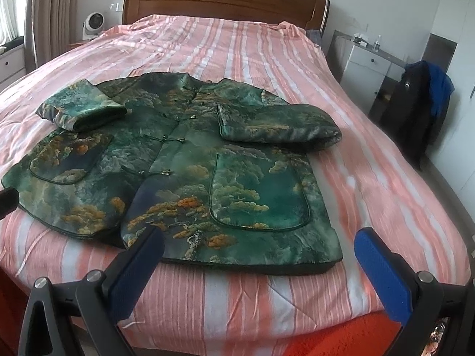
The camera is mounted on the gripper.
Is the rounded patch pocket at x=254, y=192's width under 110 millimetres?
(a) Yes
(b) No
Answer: b
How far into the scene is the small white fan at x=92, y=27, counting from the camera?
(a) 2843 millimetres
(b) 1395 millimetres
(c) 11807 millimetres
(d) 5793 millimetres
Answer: b
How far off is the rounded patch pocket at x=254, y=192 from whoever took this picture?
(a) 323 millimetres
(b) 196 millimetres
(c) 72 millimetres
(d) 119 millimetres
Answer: a
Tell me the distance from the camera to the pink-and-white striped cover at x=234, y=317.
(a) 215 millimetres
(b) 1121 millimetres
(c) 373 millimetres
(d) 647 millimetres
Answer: a
